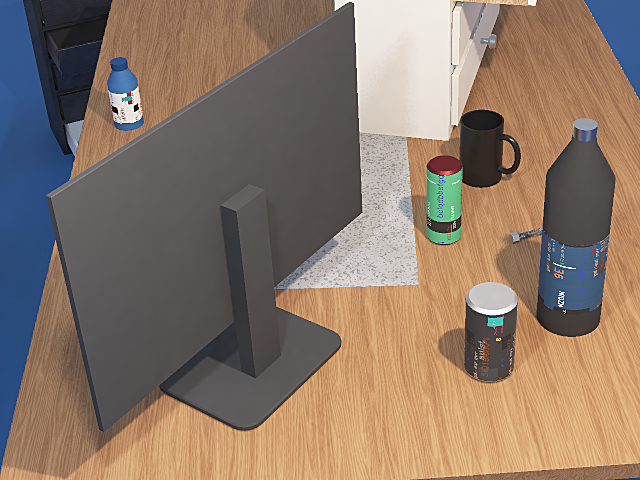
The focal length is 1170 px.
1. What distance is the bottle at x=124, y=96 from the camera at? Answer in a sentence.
From where the picture was taken, the bottle at x=124, y=96 is about 2.09 m away.
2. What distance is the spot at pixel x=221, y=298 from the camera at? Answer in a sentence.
From where the picture was taken, the spot at pixel x=221, y=298 is about 1.48 m away.
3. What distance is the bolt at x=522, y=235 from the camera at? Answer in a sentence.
From where the picture was taken, the bolt at x=522, y=235 is about 1.79 m away.
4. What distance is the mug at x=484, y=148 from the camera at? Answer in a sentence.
From where the picture was taken, the mug at x=484, y=148 is about 1.88 m away.
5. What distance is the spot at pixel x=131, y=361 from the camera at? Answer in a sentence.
From where the picture was taken, the spot at pixel x=131, y=361 is about 1.37 m away.
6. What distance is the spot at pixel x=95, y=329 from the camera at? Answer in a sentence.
From where the picture was taken, the spot at pixel x=95, y=329 is about 1.30 m away.
